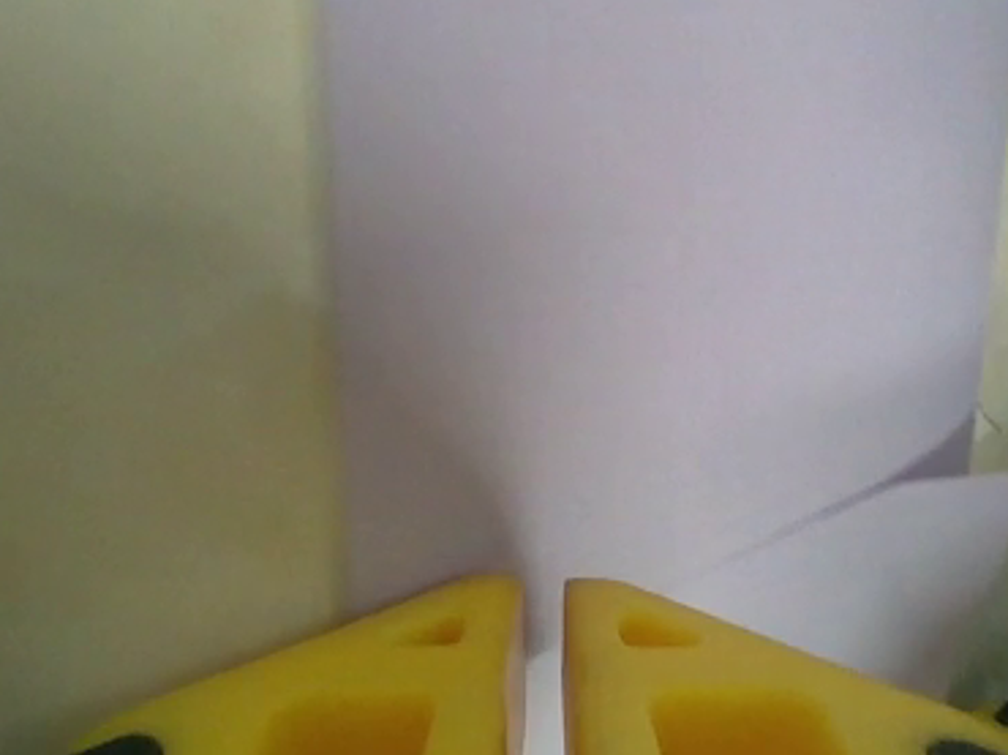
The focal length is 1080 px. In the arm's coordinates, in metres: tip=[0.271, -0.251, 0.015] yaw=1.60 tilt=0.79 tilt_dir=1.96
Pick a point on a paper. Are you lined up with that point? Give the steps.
Paper: pixel (685, 69)
Spot straight below the gripper: (512, 616)
Offset right in the image ~ 0.019 m
Offset up in the image ~ 0.048 m
Image right, in the arm's axes = (cos(yaw), sin(yaw)) = (cos(1.60), sin(1.60)) = (-0.029, 1.000)
Image up, in the arm's axes = (-sin(yaw), cos(yaw)) = (-1.000, -0.029)
Move = offset right * image right + offset up * image up = 0.019 * (-0.029, 1.000) + 0.048 * (-1.000, -0.029) = (-0.049, 0.018) m
Goal = tip + move = (0.271, -0.251) + (-0.049, 0.018) = (0.222, -0.233) m
Distance to move = sqrt((-0.049)**2 + 0.018**2) = 0.052 m
Lined up (within 0.02 m)? 0.052 >= 0.02, so no
